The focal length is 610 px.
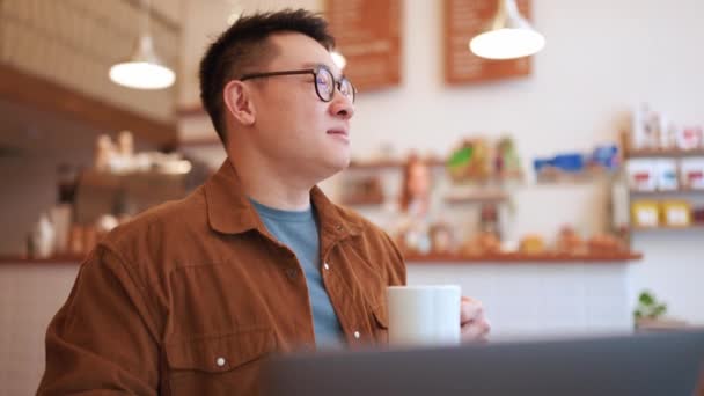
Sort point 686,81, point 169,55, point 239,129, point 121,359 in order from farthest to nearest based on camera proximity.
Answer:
point 169,55 > point 686,81 > point 239,129 > point 121,359

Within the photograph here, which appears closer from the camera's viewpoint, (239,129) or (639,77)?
(239,129)

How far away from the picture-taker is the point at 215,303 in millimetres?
1133

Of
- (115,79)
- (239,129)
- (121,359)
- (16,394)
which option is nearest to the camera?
(121,359)

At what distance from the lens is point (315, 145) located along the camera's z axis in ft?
4.31

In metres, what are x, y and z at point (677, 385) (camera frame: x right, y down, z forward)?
(0.29, 0.17, 0.54)

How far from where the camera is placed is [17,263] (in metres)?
2.95

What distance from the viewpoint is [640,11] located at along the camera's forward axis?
15.8 feet

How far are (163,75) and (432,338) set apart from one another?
2.94 meters

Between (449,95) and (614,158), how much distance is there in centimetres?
140

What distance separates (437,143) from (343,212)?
3761 millimetres

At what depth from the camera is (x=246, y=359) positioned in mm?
1096

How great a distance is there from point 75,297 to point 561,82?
4541 millimetres

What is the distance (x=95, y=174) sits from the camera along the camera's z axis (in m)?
5.15

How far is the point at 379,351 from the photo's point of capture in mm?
419

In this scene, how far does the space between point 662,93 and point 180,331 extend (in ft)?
15.3

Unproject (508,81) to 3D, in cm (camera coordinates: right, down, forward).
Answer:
(129, -96, 499)

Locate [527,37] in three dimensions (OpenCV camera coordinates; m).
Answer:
(0.68, -0.62, 2.35)

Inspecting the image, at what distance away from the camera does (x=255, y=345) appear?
3.63 ft

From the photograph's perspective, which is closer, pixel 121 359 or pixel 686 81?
pixel 121 359

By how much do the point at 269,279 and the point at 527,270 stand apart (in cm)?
181

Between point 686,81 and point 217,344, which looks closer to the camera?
point 217,344

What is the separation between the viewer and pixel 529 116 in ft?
16.2
